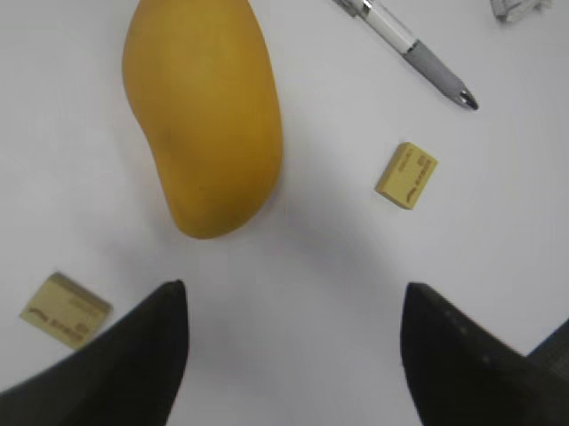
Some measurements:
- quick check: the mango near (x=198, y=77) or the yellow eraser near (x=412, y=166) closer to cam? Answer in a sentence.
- Out of the mango near (x=198, y=77) and the yellow eraser near (x=412, y=166), closest to the camera is the mango.
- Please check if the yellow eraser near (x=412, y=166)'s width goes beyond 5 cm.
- no
